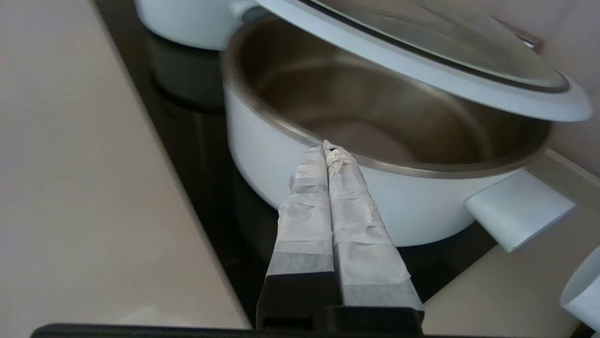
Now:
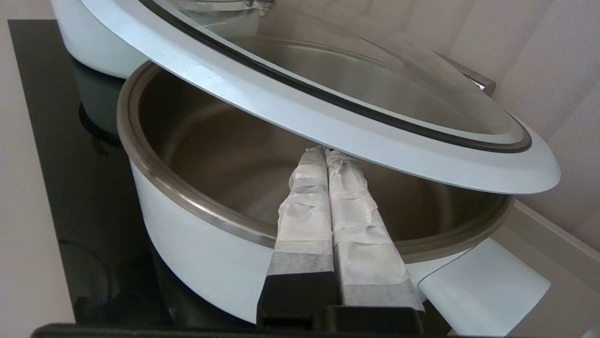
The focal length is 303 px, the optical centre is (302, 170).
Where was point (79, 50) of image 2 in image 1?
[156, 23]
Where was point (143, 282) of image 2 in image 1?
[239, 208]
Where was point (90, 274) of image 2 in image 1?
[200, 200]
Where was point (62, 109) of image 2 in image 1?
[149, 75]
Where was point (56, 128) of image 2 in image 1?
[149, 91]
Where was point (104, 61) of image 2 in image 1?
[178, 31]
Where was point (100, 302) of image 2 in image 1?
[211, 220]
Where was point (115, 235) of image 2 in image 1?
[212, 173]
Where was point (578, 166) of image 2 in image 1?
out of view
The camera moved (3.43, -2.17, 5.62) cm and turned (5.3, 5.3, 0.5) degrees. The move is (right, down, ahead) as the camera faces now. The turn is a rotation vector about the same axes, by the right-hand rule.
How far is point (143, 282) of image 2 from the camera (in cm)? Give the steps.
Match in image 1: (239, 208)
Lens distortion: small
With the camera's turn undone = (239, 208) rotated by (-5.3, -5.3, -0.5) degrees = (208, 239)
Disparity in x = 208 − 143 = 65 px
Pixels from centre = 208 − 302 = -94 px
Depth = (focal length × move right − pixels from centre × move ahead) / disparity = (303 × 3.43 − (-94) × 5.62) / 65 = (1039.29 − (-528.28)) / 65 = 1567.57 / 65 = 24.1 cm
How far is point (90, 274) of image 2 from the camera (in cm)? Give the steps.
Match in image 1: (200, 200)
Lens distortion: small
With the camera's turn undone = (200, 200) rotated by (-5.3, -5.3, -0.5) degrees = (166, 231)
Disparity in x = 166 − 90 = 76 px
Pixels from centre = 166 − 302 = -136 px
Depth = (focal length × move right − pixels from centre × move ahead) / disparity = (303 × 3.43 − (-136) × 5.62) / 76 = (1039.29 − (-764.32)) / 76 = 1803.61 / 76 = 23.7 cm
